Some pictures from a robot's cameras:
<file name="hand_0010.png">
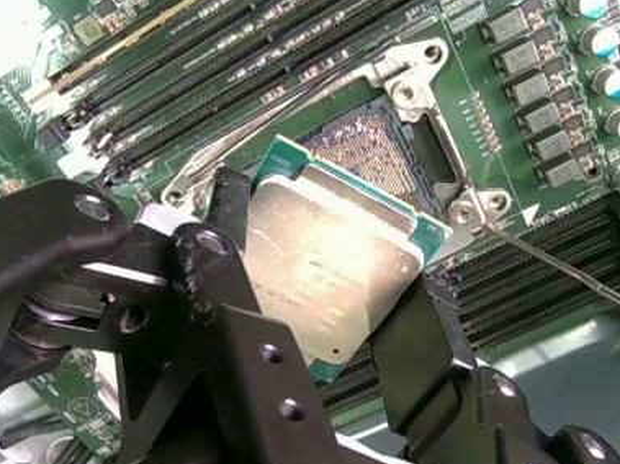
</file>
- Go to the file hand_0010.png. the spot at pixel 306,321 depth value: 15.0 cm
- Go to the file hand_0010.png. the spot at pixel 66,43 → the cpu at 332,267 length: 11.4 cm
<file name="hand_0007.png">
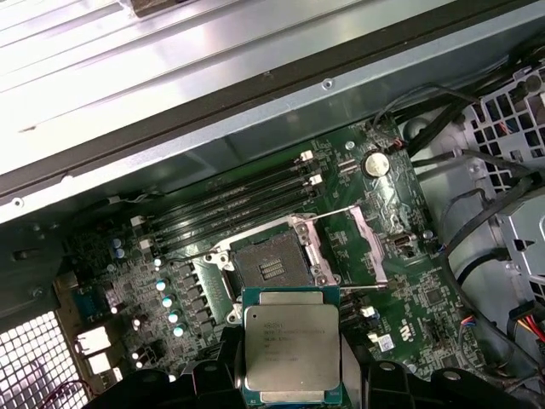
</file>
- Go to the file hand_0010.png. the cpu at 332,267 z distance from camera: 14.5 cm
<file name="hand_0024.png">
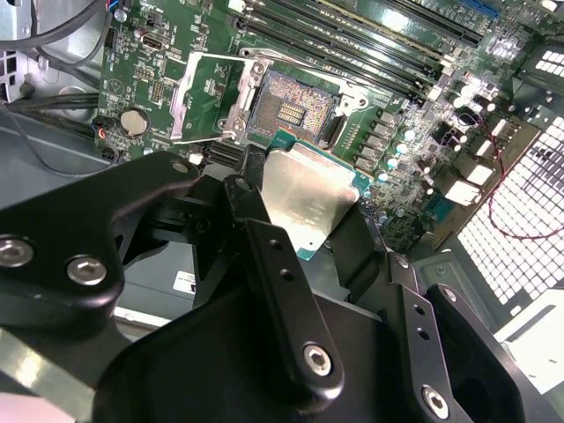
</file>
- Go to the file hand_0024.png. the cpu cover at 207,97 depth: 26.6 cm
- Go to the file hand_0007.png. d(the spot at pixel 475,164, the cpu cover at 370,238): 11.8 cm
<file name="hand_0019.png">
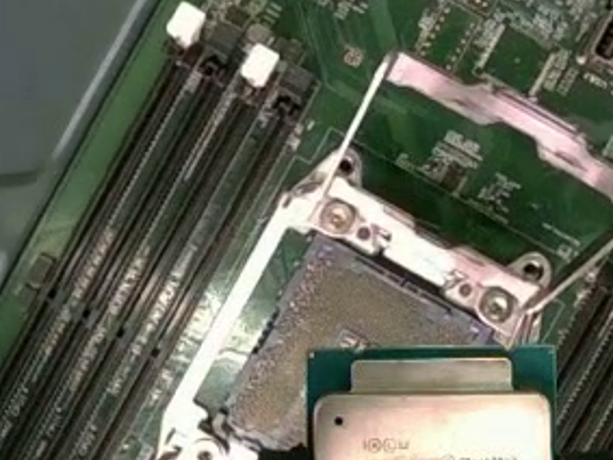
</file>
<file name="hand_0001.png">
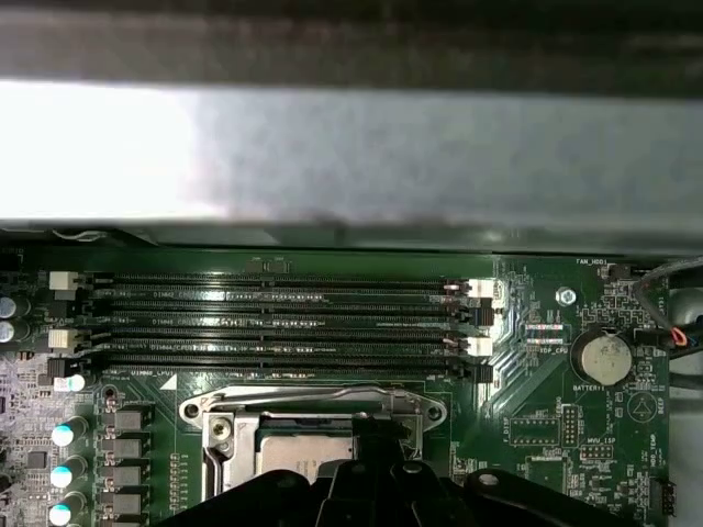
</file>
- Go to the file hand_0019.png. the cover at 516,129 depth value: 21.7 cm
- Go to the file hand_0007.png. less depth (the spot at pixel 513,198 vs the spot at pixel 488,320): The spot at pixel 513,198
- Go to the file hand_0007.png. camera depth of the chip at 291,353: 14.5 cm
